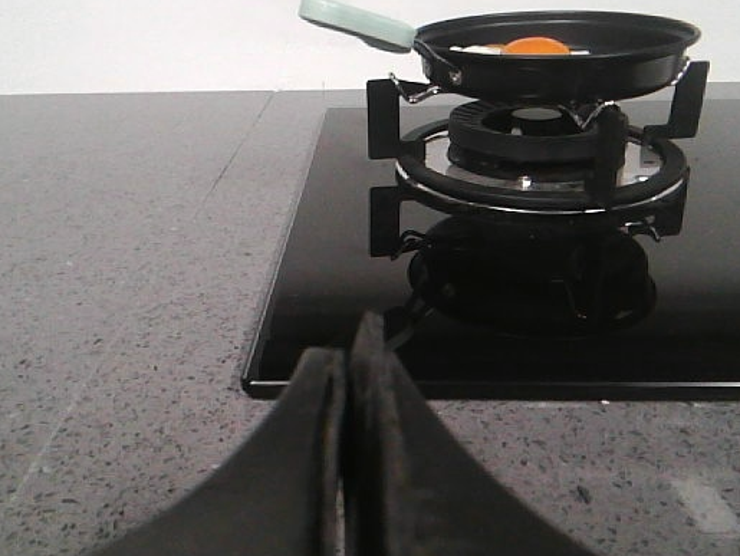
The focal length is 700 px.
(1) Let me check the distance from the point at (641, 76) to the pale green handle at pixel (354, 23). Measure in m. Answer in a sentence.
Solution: It comes to 0.147 m.
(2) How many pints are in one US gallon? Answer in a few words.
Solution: Eight pints
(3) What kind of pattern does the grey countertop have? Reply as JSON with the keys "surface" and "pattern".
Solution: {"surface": "countertop", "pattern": "speckled"}
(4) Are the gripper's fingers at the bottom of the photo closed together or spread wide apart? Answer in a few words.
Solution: Closed together
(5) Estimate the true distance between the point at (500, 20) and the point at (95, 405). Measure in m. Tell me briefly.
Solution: roughly 0.374 m
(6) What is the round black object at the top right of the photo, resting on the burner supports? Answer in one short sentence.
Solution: It is a frying pan.
